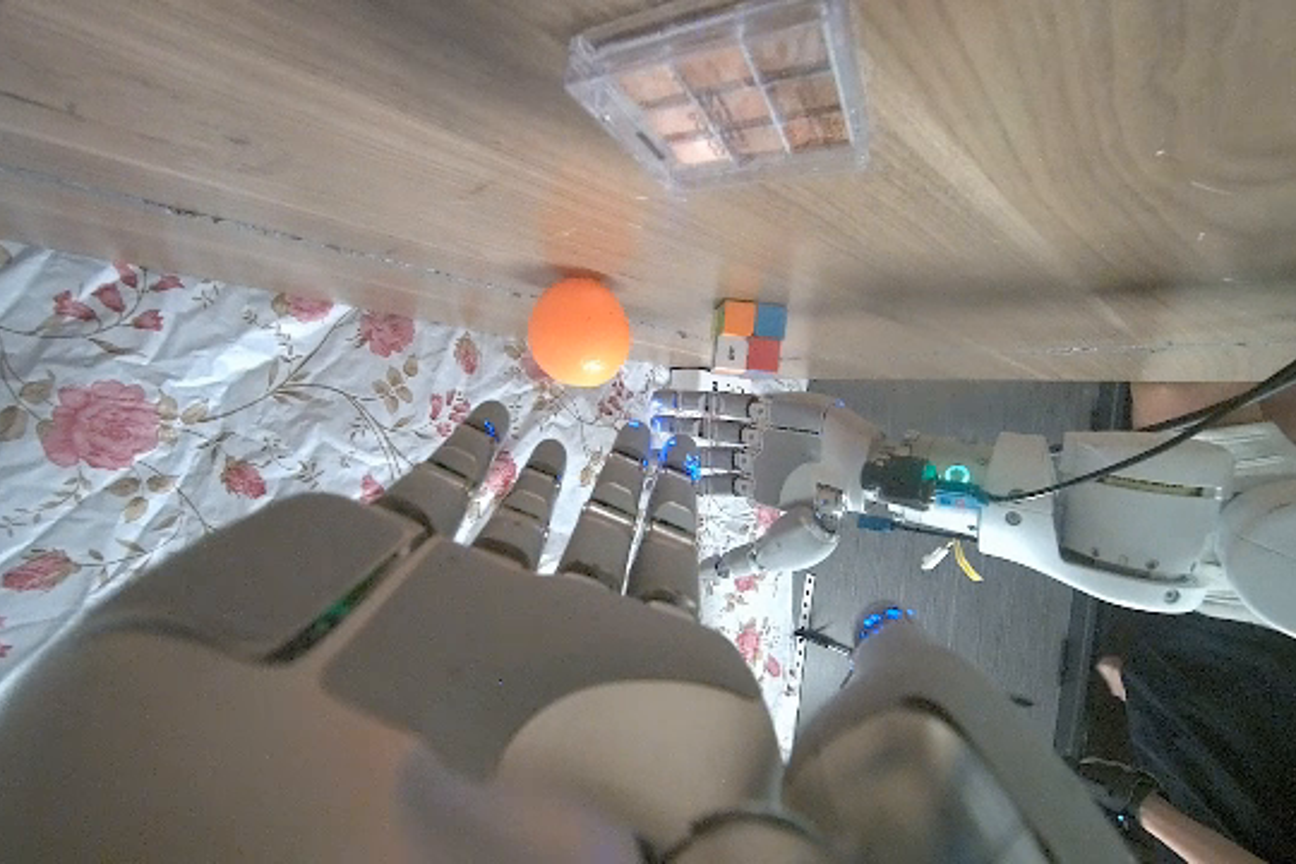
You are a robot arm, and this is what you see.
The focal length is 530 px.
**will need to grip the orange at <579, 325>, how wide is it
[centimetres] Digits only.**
7.0

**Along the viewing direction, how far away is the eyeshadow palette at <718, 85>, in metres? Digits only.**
0.151

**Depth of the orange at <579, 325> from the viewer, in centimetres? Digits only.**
37.6

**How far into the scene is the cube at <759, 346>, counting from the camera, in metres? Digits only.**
0.417

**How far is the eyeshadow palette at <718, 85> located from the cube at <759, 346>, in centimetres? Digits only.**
27.8

